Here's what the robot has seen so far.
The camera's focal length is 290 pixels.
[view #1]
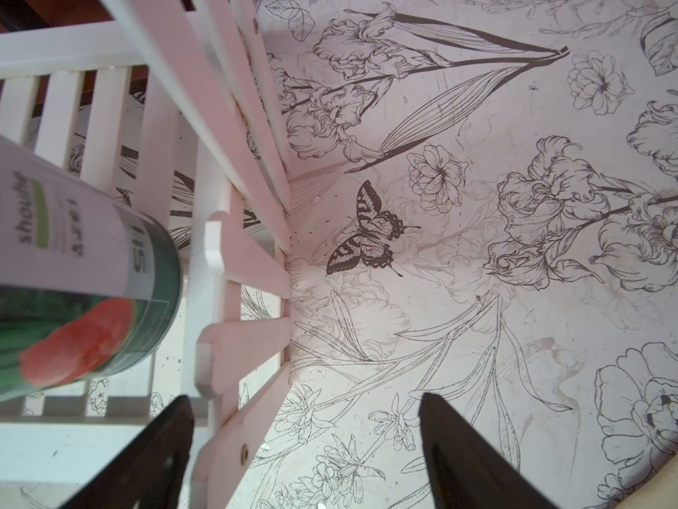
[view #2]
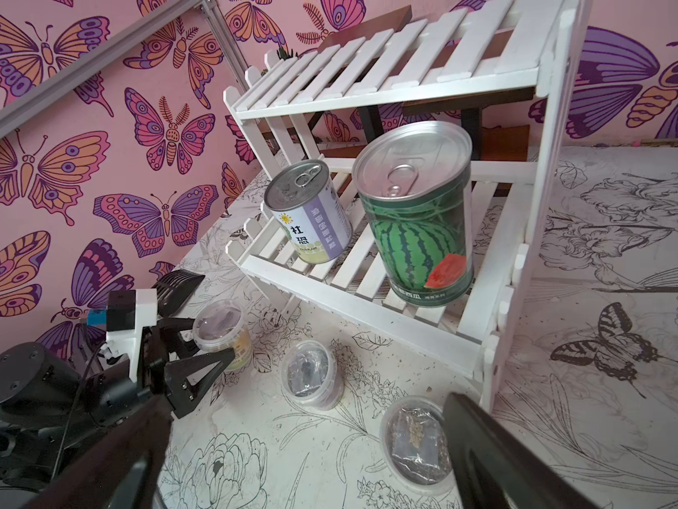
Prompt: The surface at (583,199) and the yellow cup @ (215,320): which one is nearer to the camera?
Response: Pretty sure it's the yellow cup @ (215,320).

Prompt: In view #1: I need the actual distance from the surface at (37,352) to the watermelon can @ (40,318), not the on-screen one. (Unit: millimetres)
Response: approx 10 mm

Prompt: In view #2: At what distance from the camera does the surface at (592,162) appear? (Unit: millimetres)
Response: The camera is 455 mm from the surface at (592,162).

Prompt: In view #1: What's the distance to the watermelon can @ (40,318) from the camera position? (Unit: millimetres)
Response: The camera is 63 mm from the watermelon can @ (40,318).

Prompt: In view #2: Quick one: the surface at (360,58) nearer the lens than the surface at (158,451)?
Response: no

